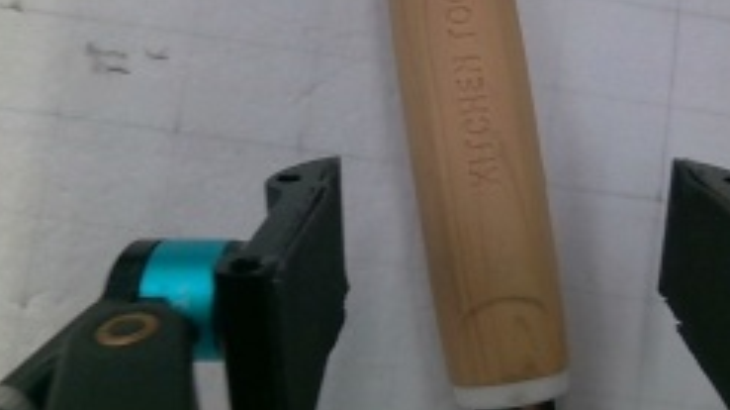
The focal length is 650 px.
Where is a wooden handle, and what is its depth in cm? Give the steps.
Position in the image: (452, 4)
Opposite edges: (408, 119), (528, 100)
Size in pixels = √((528 - 408)² + (119 - 100)²) = 121 px
Physical size ≈ 2.1 cm
Depth = focal length · physical size / size in pixels = 650 · 2.1 / 121 = 11.3 cm
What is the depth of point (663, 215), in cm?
13.0
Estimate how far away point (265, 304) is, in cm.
6.5
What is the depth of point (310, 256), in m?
0.077
